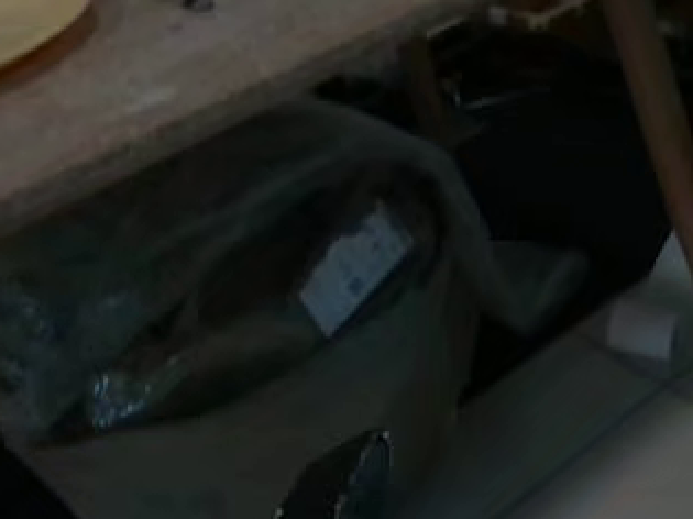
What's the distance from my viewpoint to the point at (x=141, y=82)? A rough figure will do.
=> About 53 cm.
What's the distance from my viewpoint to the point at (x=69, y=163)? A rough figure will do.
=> About 47 cm.
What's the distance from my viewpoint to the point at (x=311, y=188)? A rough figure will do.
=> About 86 cm.
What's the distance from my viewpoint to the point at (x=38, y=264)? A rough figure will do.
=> About 82 cm.
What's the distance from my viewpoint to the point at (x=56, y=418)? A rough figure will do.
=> About 79 cm.
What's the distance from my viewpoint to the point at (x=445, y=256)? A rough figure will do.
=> About 86 cm.
